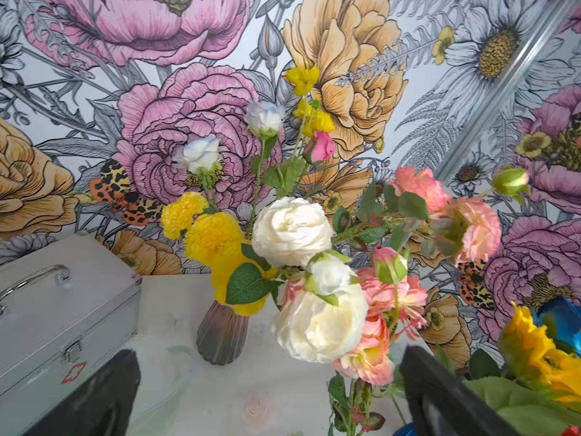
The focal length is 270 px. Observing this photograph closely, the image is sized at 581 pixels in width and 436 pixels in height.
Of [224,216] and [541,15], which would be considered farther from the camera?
[541,15]

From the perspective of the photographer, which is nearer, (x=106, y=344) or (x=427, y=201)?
(x=427, y=201)

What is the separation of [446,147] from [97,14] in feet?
2.864

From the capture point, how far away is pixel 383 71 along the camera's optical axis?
596 mm

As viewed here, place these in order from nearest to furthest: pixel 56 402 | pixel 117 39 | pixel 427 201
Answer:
1. pixel 427 201
2. pixel 117 39
3. pixel 56 402

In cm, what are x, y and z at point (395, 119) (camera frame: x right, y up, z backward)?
(25.8, 23.0, -69.0)

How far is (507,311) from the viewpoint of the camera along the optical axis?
747mm

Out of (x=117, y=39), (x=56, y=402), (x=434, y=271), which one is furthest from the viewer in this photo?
(x=434, y=271)

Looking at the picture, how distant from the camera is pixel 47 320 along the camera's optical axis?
0.360 metres

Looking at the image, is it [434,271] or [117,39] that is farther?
[434,271]

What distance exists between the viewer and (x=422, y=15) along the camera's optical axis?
55.7 cm

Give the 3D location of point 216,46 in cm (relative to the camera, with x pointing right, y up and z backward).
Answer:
(-12.5, 26.7, -43.9)

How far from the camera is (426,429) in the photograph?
0.289ft

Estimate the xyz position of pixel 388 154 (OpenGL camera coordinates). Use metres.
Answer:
(0.261, 0.163, -0.753)

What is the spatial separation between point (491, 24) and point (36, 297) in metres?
1.002

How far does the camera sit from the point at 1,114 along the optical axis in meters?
0.373

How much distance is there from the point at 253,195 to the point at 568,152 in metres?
0.721

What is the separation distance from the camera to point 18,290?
1.218 feet

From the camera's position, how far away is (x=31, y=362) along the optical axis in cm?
32.9

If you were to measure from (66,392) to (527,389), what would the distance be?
60.1 centimetres

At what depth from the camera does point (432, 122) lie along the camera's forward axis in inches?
29.36

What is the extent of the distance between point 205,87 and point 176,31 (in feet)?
0.290

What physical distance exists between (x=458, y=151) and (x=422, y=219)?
0.657 metres
